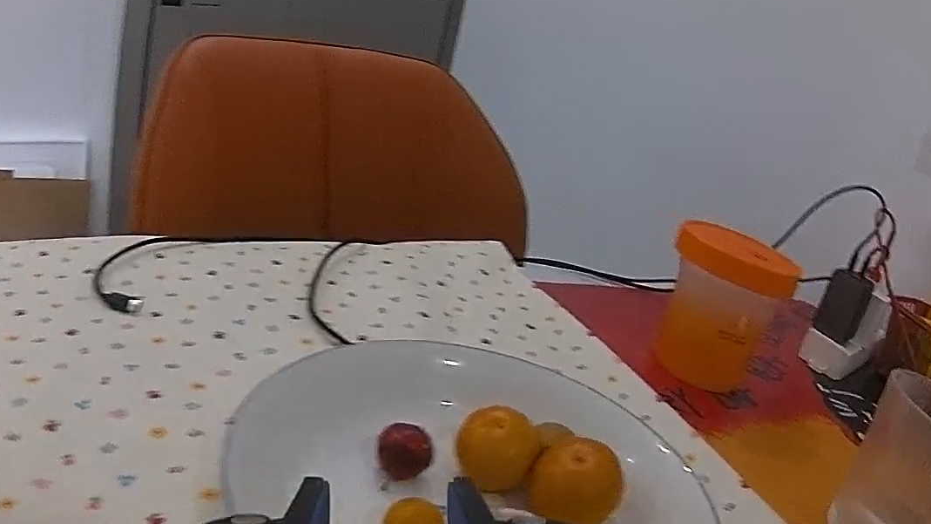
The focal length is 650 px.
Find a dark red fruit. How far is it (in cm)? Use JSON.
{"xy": [405, 447], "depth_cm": 28.2}
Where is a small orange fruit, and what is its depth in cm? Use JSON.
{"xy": [496, 443], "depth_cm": 28.3}
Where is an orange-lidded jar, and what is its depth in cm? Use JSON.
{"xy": [734, 282], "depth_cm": 40.7}
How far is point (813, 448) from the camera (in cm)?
40.4
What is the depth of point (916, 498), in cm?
26.2
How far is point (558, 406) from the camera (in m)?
0.326
